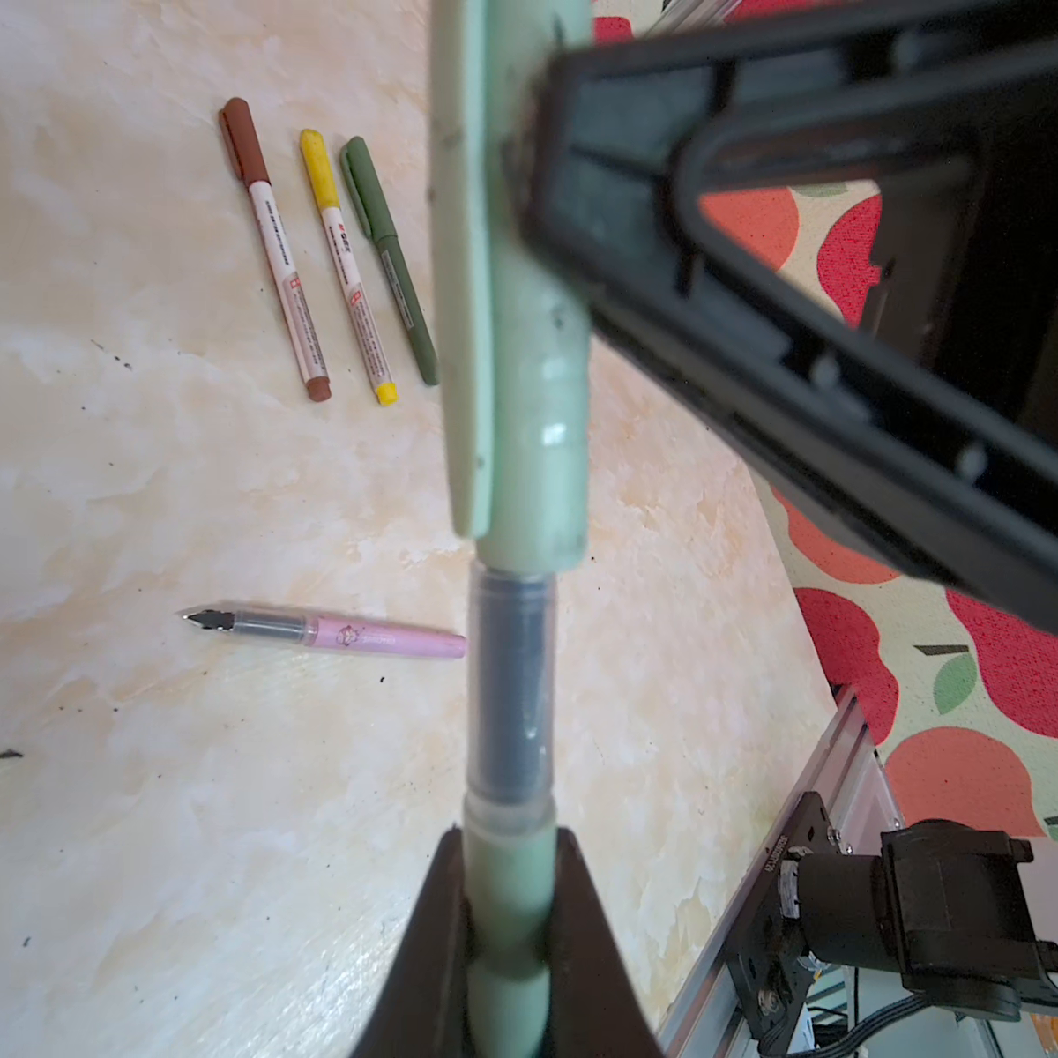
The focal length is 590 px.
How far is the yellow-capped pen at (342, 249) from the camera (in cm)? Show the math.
True size ≈ 14.3 cm
Opposite edges: (308, 129), (387, 404)
Size in pixels = √((387 − 308)² + (404 − 129)²) = 286 px
Distance from the camera = focal length × true size / size in pixels = 590 × 14.3 / 286 = 29.5 cm
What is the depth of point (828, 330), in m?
0.06
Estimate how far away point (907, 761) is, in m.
0.65
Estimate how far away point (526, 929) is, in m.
0.07
